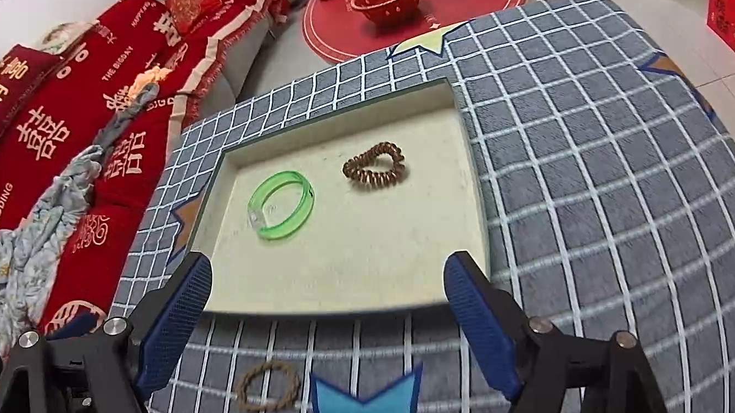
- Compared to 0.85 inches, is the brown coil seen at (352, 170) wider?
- Yes.
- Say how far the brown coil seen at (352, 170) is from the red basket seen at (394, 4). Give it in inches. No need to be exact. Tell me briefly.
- Best guess: 21 inches.
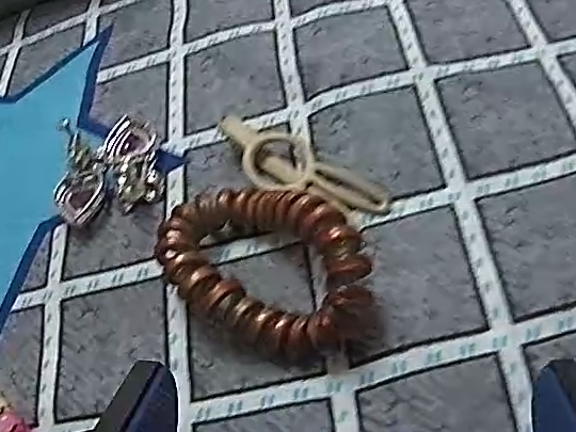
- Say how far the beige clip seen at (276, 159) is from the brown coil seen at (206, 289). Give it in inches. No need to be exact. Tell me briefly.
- Best guess: 2 inches.
